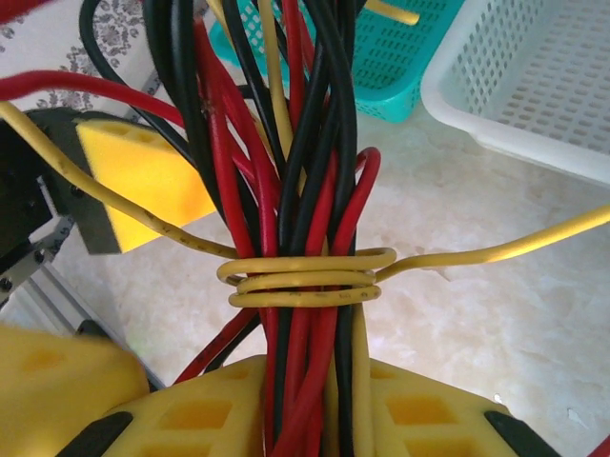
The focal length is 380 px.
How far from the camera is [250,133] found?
80 mm

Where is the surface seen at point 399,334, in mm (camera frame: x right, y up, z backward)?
(89, -97, -353)

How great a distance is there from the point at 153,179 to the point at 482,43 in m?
0.311

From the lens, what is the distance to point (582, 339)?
0.972 feet

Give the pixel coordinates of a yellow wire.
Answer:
(305, 281)

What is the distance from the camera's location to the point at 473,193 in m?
0.363

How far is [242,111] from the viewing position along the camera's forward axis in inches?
3.14

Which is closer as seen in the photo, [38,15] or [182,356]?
[182,356]

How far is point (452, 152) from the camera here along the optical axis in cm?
38.3

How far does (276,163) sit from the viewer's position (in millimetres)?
83

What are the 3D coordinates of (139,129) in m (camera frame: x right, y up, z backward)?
(-0.068, 0.042, -0.153)

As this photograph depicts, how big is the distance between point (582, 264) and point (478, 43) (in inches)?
8.16

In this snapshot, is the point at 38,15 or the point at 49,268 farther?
the point at 49,268

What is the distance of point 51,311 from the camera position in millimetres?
566

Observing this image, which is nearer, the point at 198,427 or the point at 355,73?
the point at 198,427

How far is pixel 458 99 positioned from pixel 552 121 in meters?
0.099

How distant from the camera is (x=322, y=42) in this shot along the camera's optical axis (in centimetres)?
7.1

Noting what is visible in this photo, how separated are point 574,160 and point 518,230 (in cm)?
10.9
